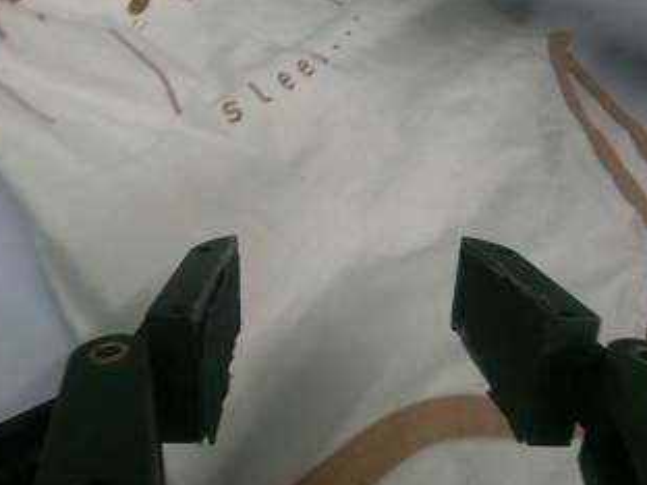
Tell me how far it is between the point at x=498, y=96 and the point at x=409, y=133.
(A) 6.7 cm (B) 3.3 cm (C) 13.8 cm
A
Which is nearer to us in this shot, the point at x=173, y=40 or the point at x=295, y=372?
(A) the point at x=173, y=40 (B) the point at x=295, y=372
B
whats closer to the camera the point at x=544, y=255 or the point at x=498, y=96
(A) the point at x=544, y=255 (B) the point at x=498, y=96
A
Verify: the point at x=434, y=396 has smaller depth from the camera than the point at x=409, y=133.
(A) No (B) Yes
B
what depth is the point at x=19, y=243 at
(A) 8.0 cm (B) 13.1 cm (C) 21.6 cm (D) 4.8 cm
B
